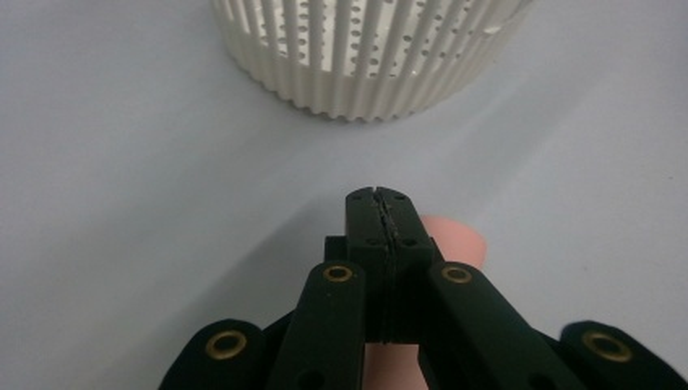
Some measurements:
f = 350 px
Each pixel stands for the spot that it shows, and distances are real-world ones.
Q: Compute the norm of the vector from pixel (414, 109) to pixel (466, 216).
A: 5.1 centimetres
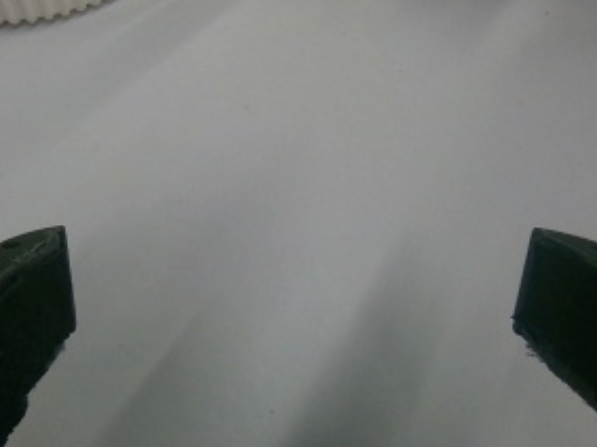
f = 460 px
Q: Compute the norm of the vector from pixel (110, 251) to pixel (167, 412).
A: 5.2 centimetres
